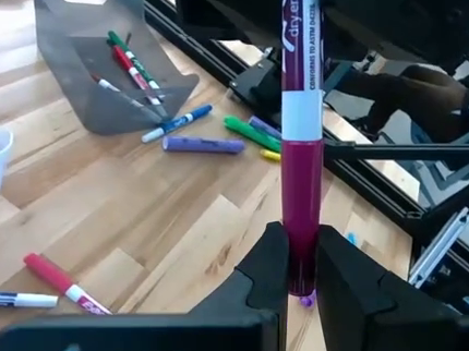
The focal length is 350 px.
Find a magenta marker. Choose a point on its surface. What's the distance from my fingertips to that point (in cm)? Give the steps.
Where the fingertips would meet: at (305, 244), depth ≈ 11.0 cm
Magenta marker: at (298, 147), depth ≈ 9.3 cm
Ahead = object depth - fingertip depth = 9.3 - 11.0 = -1.7 cm
Right of the fingertips ≈ -0.3 cm
Down from the fingertips ≈ -2.8 cm
Total distance = √(ahead² + right² + down²) = √((-1.7)² + (-0.3)² + (-2.8)²) = 3.3 cm
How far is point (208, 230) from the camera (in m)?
0.427
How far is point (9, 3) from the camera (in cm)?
47.0
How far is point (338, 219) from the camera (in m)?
0.564
